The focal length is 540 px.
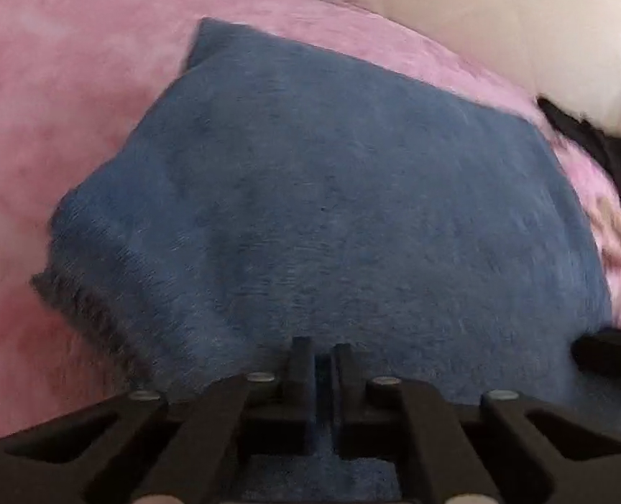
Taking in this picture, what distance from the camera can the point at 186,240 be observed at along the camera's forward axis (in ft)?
0.53

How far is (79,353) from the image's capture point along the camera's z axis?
0.575ft

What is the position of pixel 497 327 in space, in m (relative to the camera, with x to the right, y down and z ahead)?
(0.071, 0.029, 0.197)

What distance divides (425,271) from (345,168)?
0.169 feet

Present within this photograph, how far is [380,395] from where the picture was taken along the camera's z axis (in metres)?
0.11

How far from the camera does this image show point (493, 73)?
2.187 feet

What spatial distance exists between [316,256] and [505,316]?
0.08m

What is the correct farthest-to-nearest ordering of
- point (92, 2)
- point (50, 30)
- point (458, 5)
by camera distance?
point (458, 5), point (92, 2), point (50, 30)

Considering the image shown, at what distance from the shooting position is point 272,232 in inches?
7.00

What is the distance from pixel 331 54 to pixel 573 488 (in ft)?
0.83

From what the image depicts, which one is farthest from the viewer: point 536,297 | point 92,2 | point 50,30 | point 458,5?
point 458,5

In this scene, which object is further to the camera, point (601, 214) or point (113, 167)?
point (601, 214)

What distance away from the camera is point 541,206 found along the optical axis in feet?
0.87

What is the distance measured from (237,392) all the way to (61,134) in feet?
0.78

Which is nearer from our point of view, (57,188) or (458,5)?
(57,188)

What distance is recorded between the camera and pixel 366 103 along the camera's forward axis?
0.832 feet

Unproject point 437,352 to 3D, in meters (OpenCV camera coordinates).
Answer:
(0.042, 0.033, 0.174)

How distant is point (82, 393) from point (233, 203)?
0.08 m

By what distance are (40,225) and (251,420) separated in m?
0.17

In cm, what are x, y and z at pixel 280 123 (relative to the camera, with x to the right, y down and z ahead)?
(-1.2, -5.2, 21.3)

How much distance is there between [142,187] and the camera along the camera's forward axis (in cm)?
16.5

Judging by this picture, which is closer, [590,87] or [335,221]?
[335,221]

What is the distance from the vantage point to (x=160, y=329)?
0.14 m
